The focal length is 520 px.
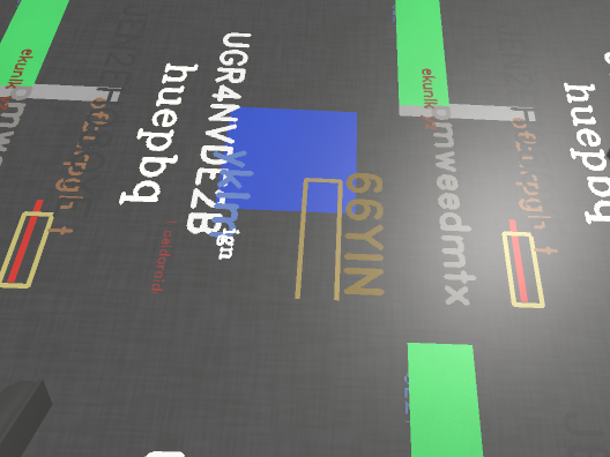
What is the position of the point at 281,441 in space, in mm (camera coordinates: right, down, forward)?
(-6, 58, 144)

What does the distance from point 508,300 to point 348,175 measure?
6.8cm

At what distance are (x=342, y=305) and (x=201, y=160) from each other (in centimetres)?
7.3

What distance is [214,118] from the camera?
0.20m

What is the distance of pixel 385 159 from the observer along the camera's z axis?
0.612ft

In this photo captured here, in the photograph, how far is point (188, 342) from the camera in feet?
0.52

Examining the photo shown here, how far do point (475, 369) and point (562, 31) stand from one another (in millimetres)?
155

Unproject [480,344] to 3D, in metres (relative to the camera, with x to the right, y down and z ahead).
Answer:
(0.053, 0.035, 0.154)

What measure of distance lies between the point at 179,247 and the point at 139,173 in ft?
0.11

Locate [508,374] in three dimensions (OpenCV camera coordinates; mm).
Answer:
(60, 43, 150)

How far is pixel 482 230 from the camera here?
172 mm

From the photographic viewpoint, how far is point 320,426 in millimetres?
145

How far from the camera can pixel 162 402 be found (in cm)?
15.0

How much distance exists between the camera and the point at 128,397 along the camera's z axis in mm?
151

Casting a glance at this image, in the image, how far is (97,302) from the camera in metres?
0.16

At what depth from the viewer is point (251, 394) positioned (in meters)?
0.15
